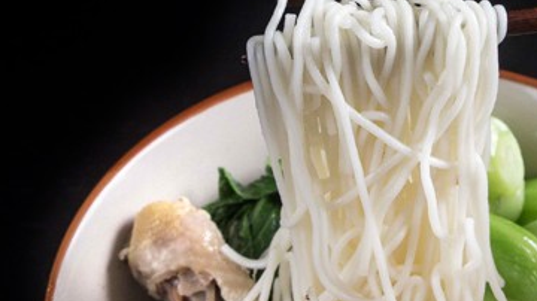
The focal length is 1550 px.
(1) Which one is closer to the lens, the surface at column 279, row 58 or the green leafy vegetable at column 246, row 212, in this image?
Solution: The surface at column 279, row 58
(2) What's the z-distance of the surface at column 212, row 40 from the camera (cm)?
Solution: ~56.2 cm
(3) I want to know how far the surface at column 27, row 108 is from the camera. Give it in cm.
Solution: ~53.5 cm
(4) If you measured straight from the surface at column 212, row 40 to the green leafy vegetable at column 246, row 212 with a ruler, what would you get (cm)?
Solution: ~12.8 cm
